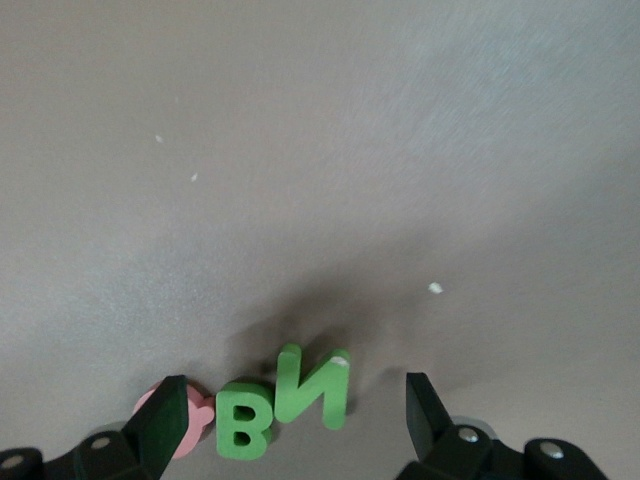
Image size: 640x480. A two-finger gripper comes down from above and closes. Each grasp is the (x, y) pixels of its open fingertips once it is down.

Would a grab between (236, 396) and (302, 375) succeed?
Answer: No

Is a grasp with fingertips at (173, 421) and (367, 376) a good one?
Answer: Yes

